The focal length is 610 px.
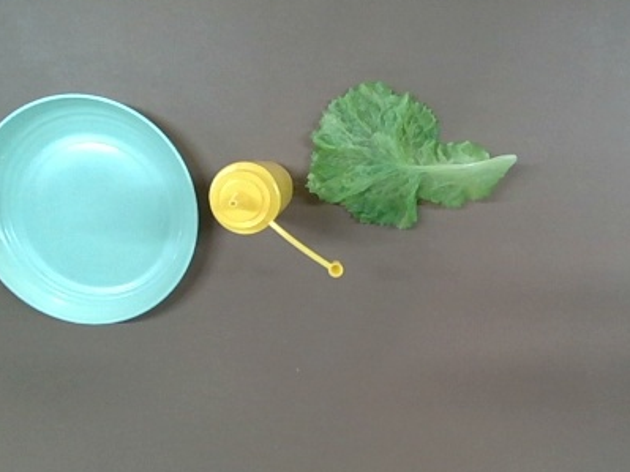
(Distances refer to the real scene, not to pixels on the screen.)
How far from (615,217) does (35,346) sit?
0.55 meters

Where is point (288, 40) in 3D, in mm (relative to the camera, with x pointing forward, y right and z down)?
(534, -22, -166)

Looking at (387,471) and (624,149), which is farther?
(387,471)

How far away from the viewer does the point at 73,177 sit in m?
0.56

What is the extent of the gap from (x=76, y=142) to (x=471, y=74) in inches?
13.67

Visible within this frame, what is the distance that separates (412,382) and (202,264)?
0.23 meters

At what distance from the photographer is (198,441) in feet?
1.94

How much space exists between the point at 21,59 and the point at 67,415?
1.085 feet

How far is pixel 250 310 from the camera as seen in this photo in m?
0.57

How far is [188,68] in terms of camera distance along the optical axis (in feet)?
1.78

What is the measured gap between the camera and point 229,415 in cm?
58.6

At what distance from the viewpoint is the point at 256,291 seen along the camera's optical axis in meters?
0.57

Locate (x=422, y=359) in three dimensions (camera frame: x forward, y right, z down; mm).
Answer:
(565, 101, 116)

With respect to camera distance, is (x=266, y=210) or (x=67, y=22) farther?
(x=67, y=22)

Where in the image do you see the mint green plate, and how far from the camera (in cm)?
[86,209], 56.0 cm

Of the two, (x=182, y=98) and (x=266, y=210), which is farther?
(x=182, y=98)

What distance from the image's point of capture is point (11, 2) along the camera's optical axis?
54.5cm

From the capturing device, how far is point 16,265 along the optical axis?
560mm
